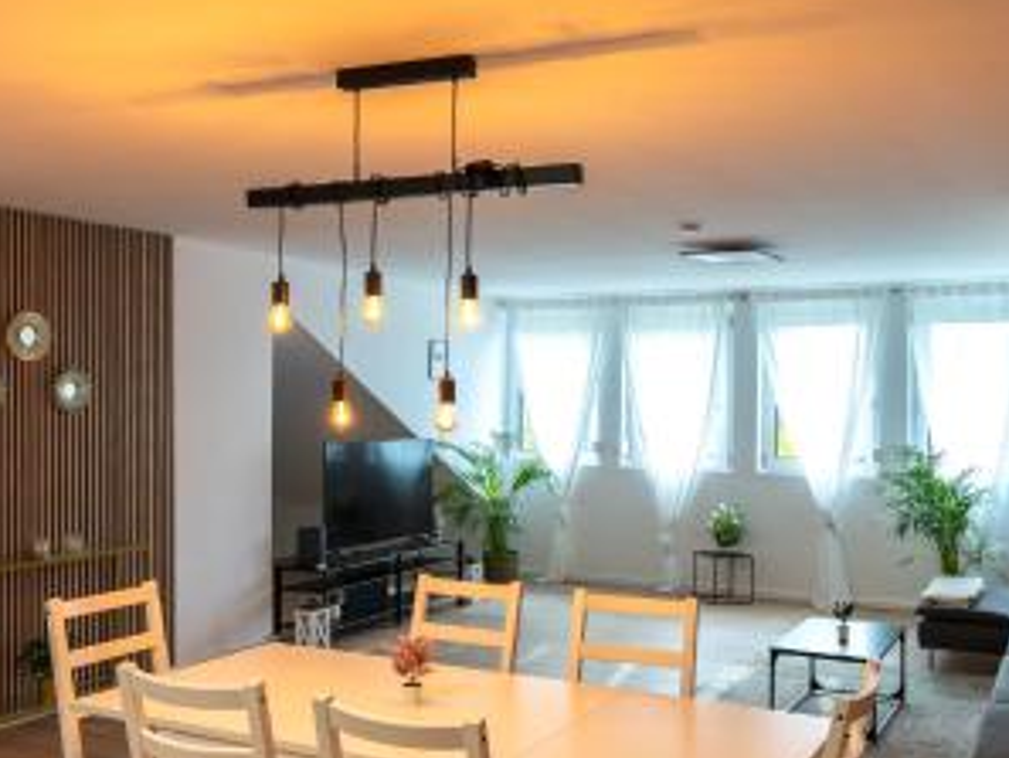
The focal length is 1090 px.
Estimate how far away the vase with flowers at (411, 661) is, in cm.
307.4
